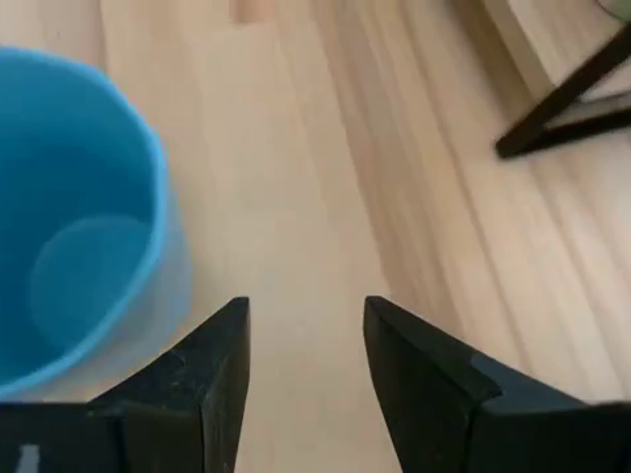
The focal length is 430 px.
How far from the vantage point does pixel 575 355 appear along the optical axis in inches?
7.92

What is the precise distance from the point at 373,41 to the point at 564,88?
0.334ft

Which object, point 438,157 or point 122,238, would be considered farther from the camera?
point 438,157

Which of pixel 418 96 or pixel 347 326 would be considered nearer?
pixel 347 326

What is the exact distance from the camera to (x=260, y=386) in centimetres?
17.7

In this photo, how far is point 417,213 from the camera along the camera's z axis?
0.694ft

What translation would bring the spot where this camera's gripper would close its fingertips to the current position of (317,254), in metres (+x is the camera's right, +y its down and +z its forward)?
(0.001, -0.011, 0.089)

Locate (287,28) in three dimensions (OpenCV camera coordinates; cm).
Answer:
(-1.6, -11.5, 23.4)

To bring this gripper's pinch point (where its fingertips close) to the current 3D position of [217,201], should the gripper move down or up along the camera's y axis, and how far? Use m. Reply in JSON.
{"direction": "up", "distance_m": 0.036}

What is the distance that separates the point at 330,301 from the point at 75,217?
119mm

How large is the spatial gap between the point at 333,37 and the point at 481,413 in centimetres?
22.2

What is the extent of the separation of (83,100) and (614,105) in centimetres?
22.1

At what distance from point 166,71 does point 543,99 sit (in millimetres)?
178

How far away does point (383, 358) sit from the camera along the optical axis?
3.64 inches

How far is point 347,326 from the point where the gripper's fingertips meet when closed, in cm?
8.4

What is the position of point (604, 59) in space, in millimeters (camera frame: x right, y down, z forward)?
(101, -63, 162)

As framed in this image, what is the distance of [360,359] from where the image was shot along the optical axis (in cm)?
18.6

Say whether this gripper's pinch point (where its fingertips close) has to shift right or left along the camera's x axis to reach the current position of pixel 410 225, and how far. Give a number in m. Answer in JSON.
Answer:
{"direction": "right", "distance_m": 0.046}

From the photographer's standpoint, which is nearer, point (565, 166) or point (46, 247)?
point (46, 247)

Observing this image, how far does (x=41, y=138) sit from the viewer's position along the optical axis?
0.429 feet

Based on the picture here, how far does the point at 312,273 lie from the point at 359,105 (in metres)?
0.094

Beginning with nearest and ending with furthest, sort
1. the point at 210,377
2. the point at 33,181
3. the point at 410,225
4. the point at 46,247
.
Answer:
the point at 210,377 → the point at 33,181 → the point at 46,247 → the point at 410,225

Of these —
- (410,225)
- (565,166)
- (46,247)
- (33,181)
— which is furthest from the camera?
(565,166)

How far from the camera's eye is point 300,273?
0.194 metres

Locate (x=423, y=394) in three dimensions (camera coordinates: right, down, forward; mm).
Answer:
(18, 27, 75)

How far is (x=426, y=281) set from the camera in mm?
201

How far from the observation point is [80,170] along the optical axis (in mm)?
151
